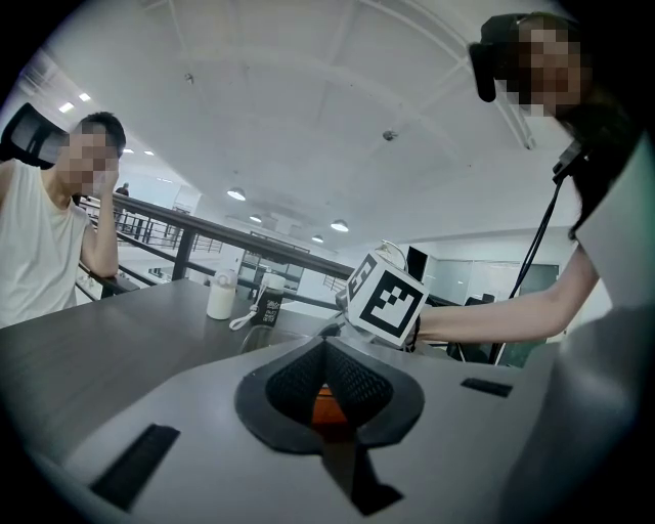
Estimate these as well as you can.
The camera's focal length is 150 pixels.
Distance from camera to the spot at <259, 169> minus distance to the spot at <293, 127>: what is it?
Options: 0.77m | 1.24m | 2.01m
1.24m

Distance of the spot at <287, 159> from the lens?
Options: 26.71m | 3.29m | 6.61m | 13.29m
3.29m

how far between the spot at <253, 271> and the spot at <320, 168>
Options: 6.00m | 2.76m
6.00m

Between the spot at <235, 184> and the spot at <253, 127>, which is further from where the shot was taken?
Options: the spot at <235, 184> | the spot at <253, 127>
the spot at <235, 184>

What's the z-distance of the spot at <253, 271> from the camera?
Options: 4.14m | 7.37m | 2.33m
7.37m

